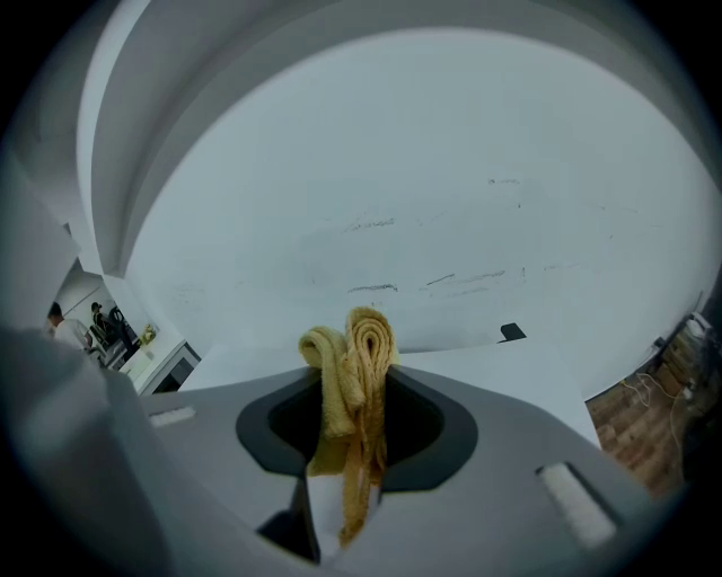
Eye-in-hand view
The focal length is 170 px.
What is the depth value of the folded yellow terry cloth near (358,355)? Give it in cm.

8.7cm

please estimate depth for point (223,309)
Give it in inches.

15.8in

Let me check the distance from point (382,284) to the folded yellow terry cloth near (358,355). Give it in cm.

18.1cm

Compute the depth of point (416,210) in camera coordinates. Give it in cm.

19.8cm

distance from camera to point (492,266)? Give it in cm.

20.9cm

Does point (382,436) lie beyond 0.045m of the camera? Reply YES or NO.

YES

